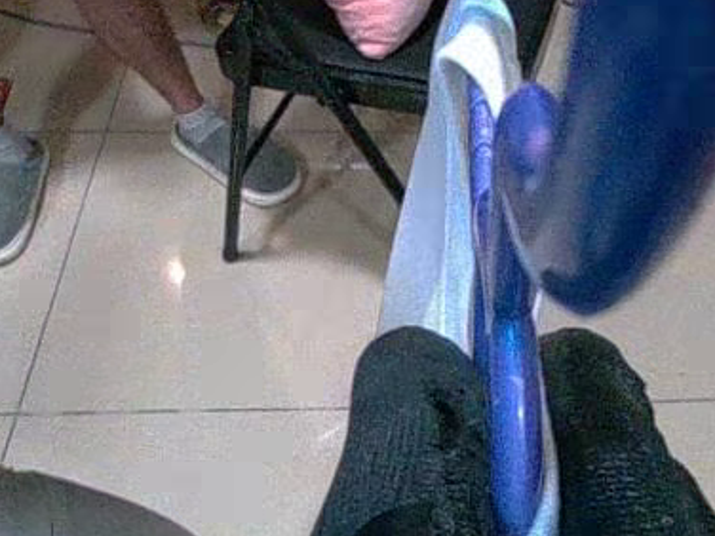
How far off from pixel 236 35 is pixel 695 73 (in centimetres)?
93.1

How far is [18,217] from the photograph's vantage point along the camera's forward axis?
1304 mm

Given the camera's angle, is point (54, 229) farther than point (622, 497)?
Yes

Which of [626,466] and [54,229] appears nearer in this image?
[626,466]

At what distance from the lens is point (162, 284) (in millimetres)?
1213

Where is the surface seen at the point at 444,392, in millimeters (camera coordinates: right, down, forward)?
(8, 12, 72)

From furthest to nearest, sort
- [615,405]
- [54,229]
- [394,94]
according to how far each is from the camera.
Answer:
1. [54,229]
2. [394,94]
3. [615,405]

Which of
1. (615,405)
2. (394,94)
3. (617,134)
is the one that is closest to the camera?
(617,134)

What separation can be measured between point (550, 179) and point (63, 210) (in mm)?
1370

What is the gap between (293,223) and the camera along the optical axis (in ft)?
4.185

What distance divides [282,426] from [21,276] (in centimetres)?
51.2

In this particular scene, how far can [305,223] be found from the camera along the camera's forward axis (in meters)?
1.273

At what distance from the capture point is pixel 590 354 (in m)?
0.082

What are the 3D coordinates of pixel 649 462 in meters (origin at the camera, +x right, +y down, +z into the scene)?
(0.027, 0.018, 0.067)

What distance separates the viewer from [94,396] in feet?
3.576

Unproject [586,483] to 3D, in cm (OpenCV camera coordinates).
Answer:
(2.0, 1.9, 6.5)

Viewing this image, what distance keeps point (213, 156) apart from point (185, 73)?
14.0 cm

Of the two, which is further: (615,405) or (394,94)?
(394,94)

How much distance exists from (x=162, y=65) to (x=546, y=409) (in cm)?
125.6

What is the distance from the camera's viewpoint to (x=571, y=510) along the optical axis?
2.49 inches

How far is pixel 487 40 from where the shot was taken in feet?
0.396

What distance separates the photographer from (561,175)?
0.059m

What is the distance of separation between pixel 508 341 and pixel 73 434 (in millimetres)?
1078
